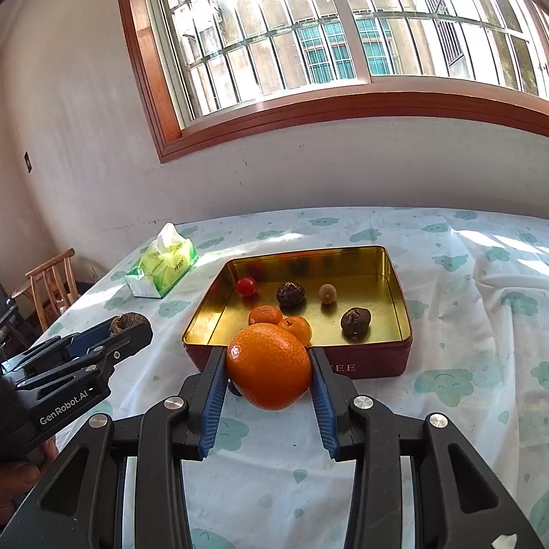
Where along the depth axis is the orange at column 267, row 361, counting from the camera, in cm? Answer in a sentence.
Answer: Looking through the camera, the orange at column 267, row 361 is about 10.0 centimetres away.
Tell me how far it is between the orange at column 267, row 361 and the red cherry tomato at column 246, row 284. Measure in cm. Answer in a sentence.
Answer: In the real scene, the orange at column 267, row 361 and the red cherry tomato at column 246, row 284 are separated by 28.2 centimetres, point to point.
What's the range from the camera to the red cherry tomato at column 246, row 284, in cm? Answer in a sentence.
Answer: Seen from the camera, the red cherry tomato at column 246, row 284 lies at a depth of 37.9 centimetres.
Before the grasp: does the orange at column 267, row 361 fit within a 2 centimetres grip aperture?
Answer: no
